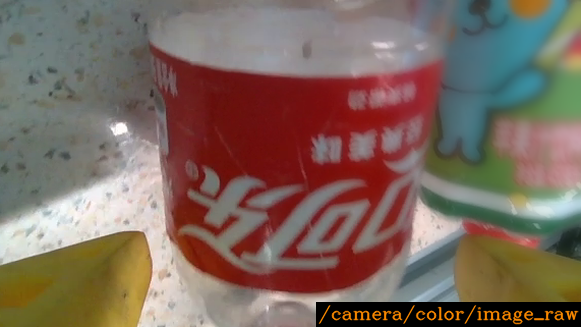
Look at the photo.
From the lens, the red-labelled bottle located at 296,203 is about 3in away.
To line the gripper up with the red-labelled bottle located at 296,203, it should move 0in to the left and 1in up.
